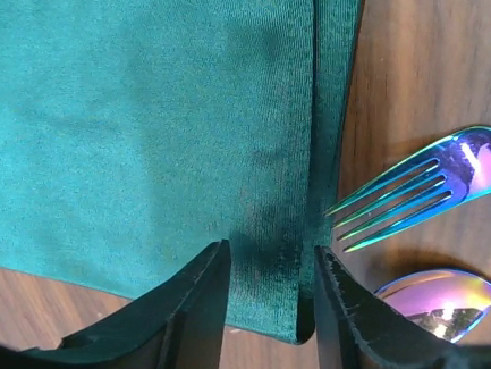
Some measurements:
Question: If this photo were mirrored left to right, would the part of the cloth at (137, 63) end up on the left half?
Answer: no

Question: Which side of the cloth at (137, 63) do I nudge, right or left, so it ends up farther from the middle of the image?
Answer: right

